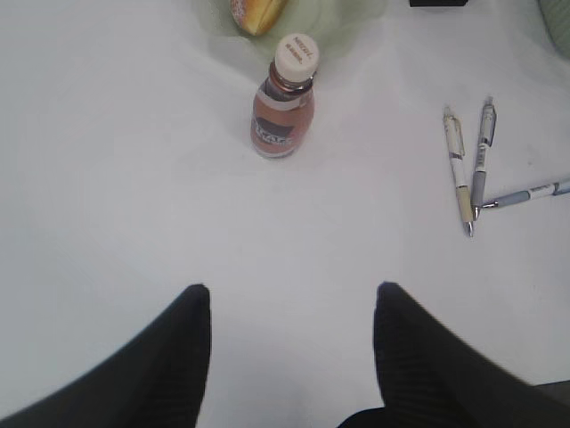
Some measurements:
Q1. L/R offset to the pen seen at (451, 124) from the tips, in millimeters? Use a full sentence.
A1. Centering the tool tip on the pen seen at (451, 124) calls for a sideways translation of 185mm to the right.

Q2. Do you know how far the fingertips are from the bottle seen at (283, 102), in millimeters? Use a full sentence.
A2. Distance from the claw tips to the bottle seen at (283, 102) is estimated at 265mm.

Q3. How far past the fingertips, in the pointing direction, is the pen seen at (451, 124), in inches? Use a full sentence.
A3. The gripper's remaining advance to be level with the pen seen at (451, 124) is 15.7in.

